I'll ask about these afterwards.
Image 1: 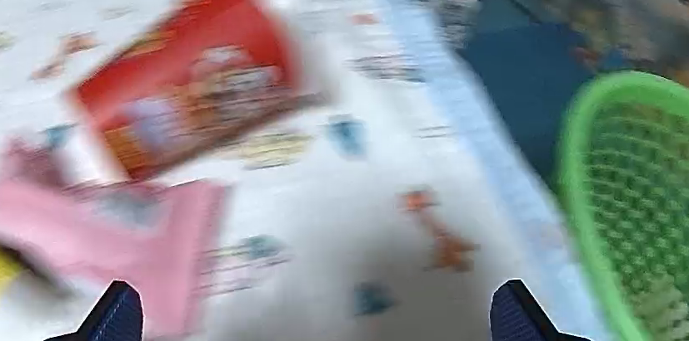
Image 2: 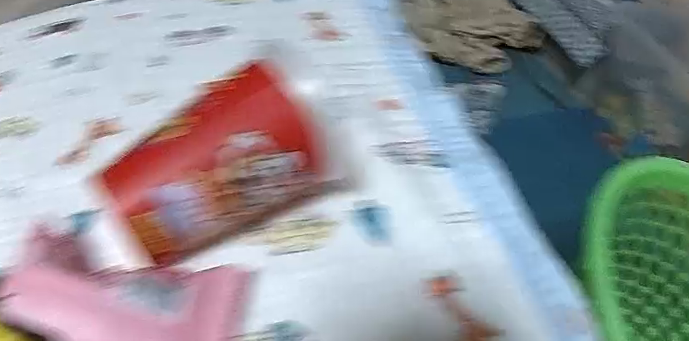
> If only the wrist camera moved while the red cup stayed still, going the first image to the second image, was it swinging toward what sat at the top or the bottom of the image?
The top.
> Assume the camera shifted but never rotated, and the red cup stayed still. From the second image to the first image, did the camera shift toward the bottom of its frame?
Yes.
